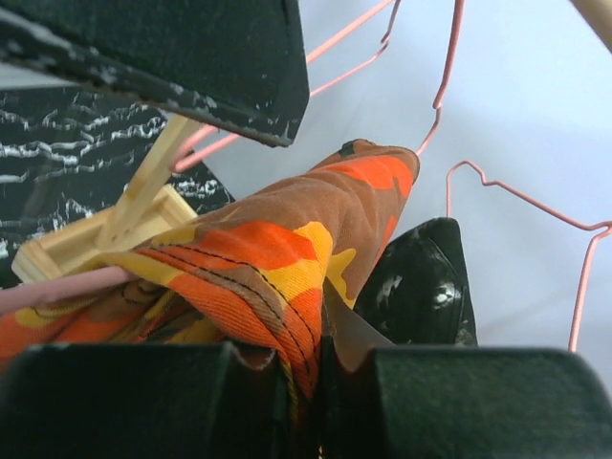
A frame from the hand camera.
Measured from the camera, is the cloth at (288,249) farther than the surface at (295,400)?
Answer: yes
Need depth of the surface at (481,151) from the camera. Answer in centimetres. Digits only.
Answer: 55.6
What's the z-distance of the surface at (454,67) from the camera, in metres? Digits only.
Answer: 0.527
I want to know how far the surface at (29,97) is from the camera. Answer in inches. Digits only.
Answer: 22.5
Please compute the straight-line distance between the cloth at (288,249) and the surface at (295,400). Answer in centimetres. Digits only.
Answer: 3.8
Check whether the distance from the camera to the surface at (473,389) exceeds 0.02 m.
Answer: yes
